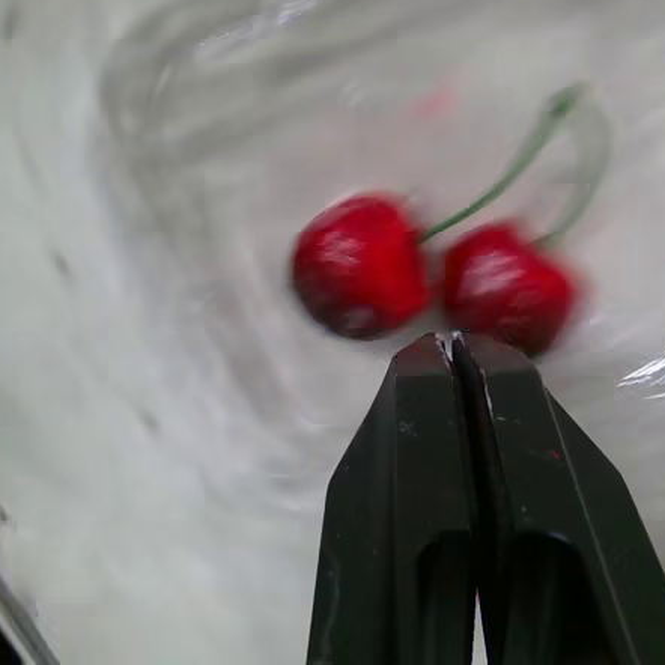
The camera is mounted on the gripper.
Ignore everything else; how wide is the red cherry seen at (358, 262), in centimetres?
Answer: 2.9 cm.
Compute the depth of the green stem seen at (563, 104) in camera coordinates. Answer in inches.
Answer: 5.0 in.
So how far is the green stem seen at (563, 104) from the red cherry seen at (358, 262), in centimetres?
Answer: 5.6 cm.
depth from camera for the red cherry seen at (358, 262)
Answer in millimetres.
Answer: 128 mm.
